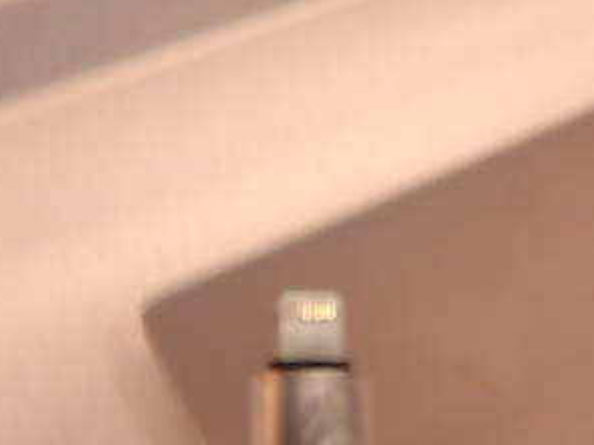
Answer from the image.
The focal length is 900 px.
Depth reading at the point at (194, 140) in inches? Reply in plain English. Maybe 15.4 inches.
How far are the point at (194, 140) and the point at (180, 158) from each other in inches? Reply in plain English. Estimated: 0.5 inches.
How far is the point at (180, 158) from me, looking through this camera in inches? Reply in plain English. Its depth is about 15.1 inches.
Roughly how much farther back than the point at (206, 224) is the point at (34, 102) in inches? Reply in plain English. I'd say 2.8 inches.
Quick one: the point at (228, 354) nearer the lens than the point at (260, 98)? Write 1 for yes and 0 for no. 1
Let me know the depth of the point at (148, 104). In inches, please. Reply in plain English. Estimated at 16.3 inches.
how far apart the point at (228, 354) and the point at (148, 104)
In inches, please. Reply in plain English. 6.6 inches
